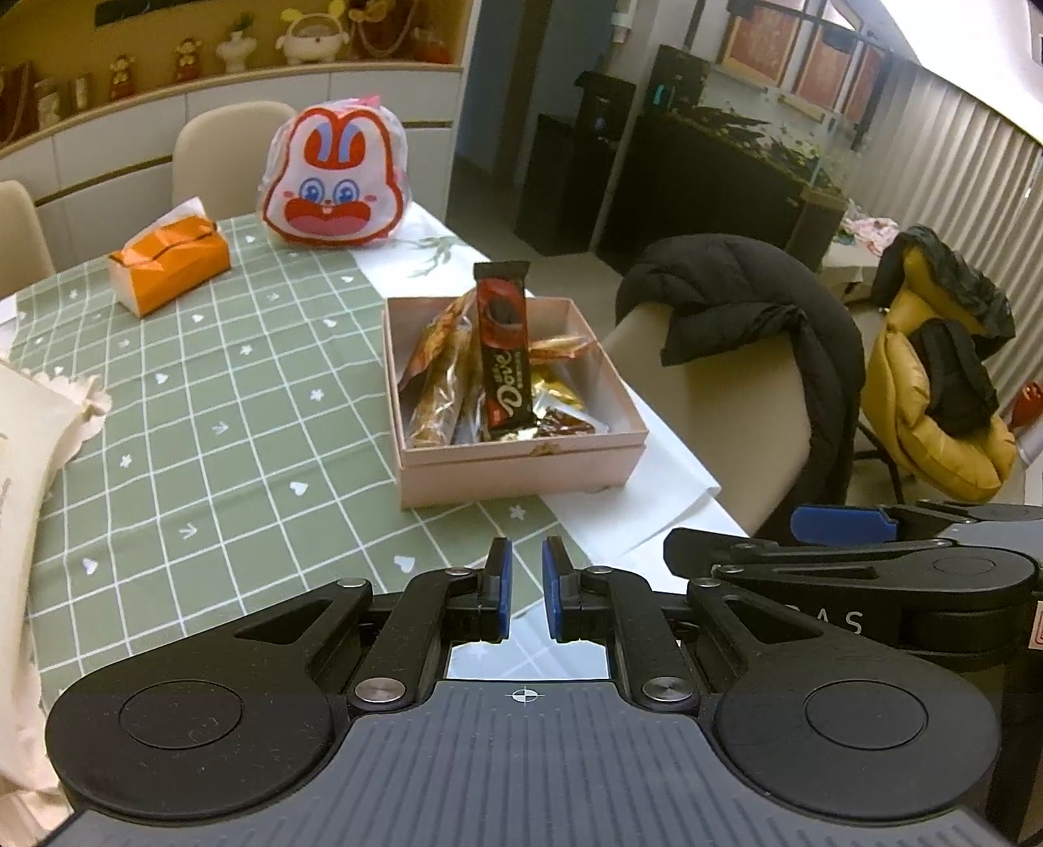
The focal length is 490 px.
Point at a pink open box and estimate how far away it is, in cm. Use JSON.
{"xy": [522, 460], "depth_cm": 35.9}
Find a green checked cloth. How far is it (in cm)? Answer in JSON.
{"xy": [196, 404], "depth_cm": 38.8}
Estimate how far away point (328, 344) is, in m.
0.48
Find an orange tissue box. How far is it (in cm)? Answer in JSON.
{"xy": [168, 264], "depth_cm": 45.3}
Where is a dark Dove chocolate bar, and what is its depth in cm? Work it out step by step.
Location: (504, 352)
Edge pixels: (481, 351), (528, 349)
Size in pixels = sqrt((528 - 481)**2 + (351 - 349)**2) = 47 px
Physical size ~ 3.9 cm
Distance from the camera = focal length * physical size / size in pixels = 490 * 3.9 / 47 = 40.7 cm
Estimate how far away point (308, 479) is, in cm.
36.5
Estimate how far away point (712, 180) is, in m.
1.83
